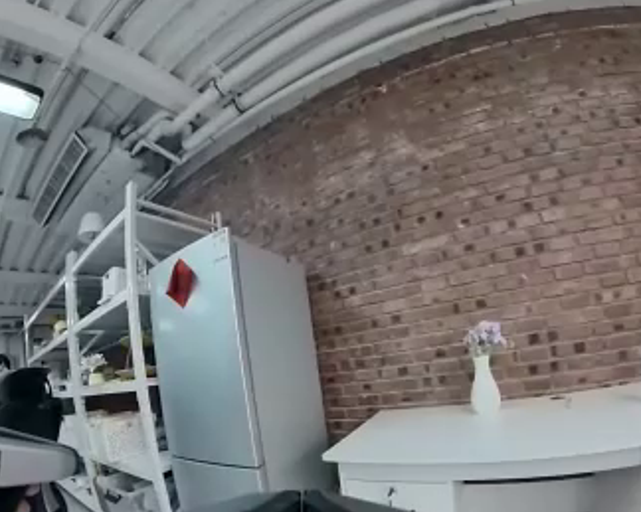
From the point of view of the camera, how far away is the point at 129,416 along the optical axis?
51.72 inches

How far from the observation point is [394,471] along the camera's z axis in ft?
2.102

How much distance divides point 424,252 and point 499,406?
0.700 meters

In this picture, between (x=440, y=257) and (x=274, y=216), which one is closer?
(x=440, y=257)

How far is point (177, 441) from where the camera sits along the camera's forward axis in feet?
3.178

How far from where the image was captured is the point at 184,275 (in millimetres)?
1076

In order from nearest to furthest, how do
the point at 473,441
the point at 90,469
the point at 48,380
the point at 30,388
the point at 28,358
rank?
the point at 473,441
the point at 30,388
the point at 48,380
the point at 90,469
the point at 28,358

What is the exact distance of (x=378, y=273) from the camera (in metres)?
1.373

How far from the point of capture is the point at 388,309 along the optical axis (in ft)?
4.304

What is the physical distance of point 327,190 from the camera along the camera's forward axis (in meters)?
1.612

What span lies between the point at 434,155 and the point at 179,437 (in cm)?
165.3

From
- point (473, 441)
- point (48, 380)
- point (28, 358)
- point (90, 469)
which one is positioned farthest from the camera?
point (28, 358)

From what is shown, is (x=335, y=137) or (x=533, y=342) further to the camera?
(x=335, y=137)

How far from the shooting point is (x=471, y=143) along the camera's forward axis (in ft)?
4.294

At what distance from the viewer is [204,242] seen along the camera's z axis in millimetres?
1080

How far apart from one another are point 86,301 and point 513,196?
304.7 cm

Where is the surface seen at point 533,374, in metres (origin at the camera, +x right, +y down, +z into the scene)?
(0.838, 0.407, 0.968)

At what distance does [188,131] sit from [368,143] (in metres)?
1.182

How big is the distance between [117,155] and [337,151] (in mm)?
1511

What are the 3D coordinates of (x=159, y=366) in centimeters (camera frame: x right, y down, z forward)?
(-68.0, 43.2, 109.3)

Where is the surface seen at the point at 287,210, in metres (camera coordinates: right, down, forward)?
(-0.179, -0.255, 1.710)

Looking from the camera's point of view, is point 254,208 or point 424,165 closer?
point 424,165

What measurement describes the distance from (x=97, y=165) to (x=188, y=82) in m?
0.884
